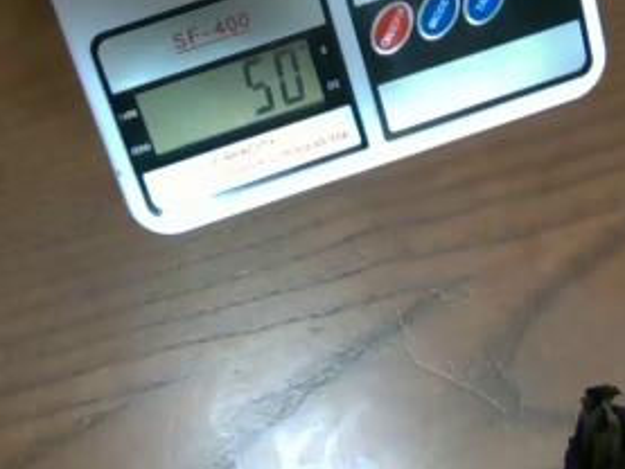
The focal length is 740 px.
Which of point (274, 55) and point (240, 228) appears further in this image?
point (240, 228)

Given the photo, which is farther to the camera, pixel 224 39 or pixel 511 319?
pixel 511 319

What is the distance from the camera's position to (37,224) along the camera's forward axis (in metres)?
0.22

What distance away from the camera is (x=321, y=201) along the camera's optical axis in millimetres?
235

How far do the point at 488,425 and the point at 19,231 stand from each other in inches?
6.54

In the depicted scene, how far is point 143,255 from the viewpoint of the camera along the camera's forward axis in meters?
0.23

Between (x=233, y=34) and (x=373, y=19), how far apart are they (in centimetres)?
4.0

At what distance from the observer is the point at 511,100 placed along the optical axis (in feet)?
0.73

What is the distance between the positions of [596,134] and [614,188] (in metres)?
0.02

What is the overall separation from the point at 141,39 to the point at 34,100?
0.04 meters

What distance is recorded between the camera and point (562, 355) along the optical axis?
255 millimetres

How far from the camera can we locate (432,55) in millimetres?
215

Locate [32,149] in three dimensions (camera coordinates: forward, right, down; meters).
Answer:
(0.219, -0.086, -0.026)

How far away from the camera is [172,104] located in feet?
0.67

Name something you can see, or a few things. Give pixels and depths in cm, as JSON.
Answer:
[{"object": "scale", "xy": [298, 1], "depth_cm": 20.4}]

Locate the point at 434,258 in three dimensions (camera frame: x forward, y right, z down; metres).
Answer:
(0.243, 0.039, 0.007)

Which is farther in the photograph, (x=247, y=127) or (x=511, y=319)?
(x=511, y=319)

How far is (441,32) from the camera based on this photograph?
213 mm
